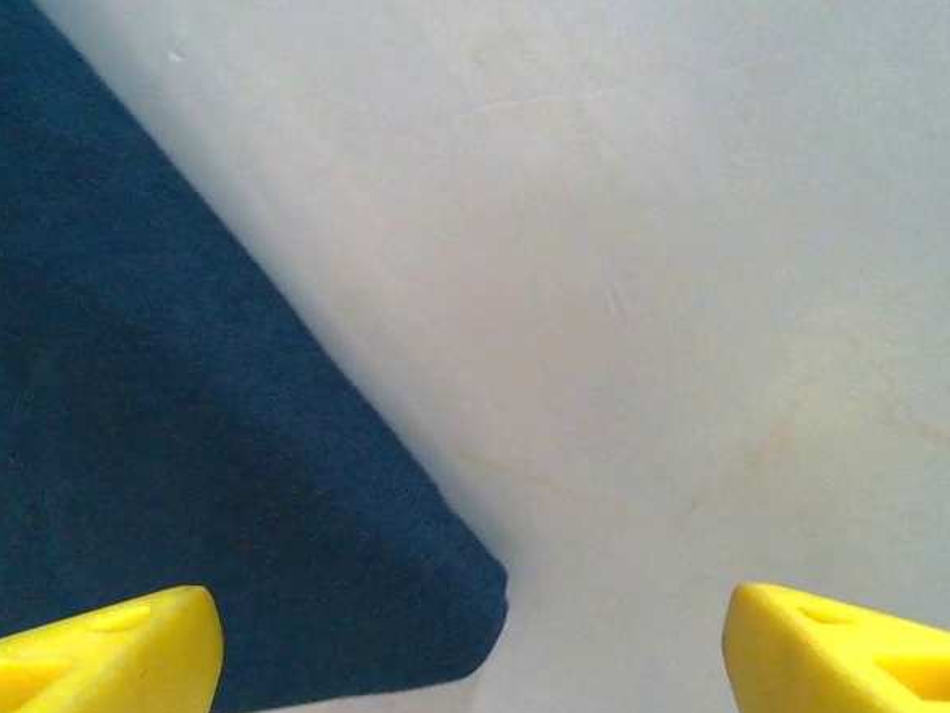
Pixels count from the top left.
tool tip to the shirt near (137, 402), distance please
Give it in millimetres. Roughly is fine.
86 mm
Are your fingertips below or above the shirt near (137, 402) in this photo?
below
